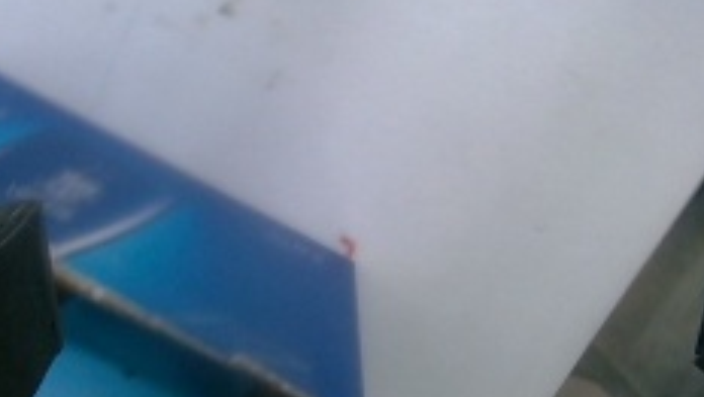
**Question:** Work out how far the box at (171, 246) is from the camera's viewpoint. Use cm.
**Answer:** 23.6

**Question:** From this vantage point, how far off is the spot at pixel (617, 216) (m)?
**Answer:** 0.355

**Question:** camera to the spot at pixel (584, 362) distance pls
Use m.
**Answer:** 0.500

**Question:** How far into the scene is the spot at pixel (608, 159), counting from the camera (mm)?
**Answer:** 348

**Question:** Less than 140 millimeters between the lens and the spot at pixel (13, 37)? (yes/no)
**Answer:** No

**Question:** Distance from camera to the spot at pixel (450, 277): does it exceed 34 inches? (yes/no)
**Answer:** No

